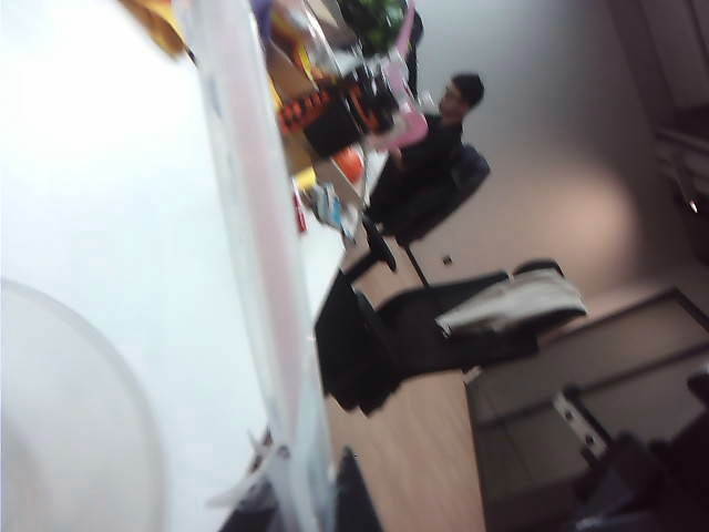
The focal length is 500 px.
Q1. Work out how far the point at <271, 330> is from the point at <610, 130>. (Unit: meters) Roughly is fine.
A1. 4.7

Q2. Depth to the seated person, please. (Unit: meters) Roughly is fine.
A2. 2.9

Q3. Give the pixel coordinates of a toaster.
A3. not visible

